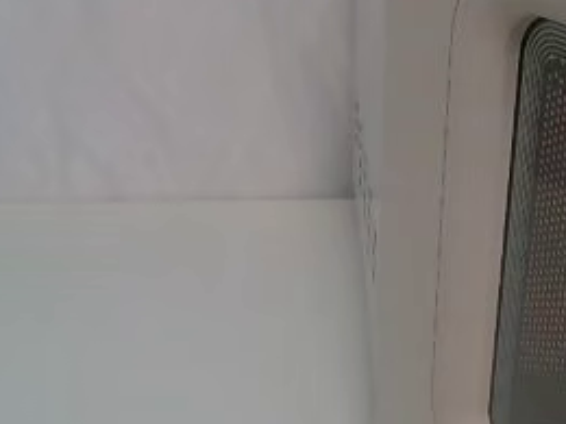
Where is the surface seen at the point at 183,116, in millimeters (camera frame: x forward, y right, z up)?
(567, -62, 62)

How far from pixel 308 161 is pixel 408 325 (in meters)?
0.316

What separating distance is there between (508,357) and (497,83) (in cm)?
7.9

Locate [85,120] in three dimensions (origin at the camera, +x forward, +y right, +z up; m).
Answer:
(0.571, -0.124, 0.059)

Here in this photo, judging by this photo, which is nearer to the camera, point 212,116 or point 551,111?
point 551,111

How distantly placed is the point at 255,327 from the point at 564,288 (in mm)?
257

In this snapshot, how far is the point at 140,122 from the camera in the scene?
1.872 feet

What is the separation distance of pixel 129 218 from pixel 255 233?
0.276ft

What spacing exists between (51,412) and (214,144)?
230 millimetres

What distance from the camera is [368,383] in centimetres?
39.7

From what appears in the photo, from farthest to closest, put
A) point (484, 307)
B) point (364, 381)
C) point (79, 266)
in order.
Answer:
point (79, 266) → point (364, 381) → point (484, 307)

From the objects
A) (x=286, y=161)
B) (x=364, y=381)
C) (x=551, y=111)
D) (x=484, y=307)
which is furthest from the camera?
(x=286, y=161)

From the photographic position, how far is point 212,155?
0.579 metres

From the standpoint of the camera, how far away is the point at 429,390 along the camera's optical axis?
27.3 cm

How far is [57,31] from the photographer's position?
545mm

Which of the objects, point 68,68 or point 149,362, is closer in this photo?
point 149,362

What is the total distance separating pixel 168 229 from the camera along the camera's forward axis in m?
0.550

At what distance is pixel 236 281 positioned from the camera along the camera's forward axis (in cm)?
49.1

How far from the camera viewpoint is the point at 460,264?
24.6cm

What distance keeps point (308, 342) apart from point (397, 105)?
0.684ft

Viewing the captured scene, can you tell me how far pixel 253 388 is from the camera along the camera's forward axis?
0.402 meters

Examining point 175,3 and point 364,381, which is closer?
point 364,381

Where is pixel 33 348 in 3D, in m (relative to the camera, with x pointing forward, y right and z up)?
(0.439, -0.118, -0.065)
